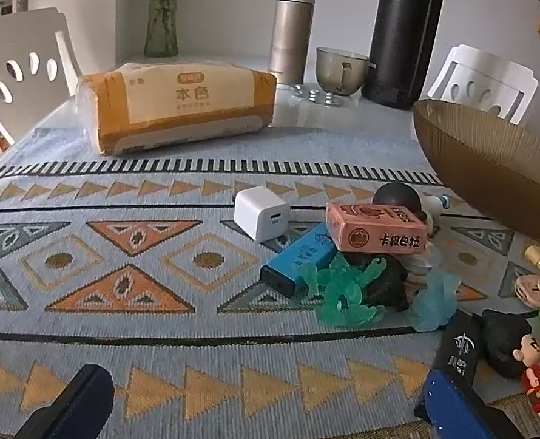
From the viewpoint, the surface at [289, 81] is farther than the surface at [292, 410] by approximately 0.501 m.
From the surface at [289, 81] to the surface at [292, 410] it is 0.604 m.
A straight line from the surface at [210, 396] to the surface at [315, 144] would be 0.327 m long.
Looking at the surface at [96, 59] and the surface at [210, 396], the camera sits closer to the surface at [210, 396].
From the look of it, the surface at [315, 144] is 0.422 m from the camera.
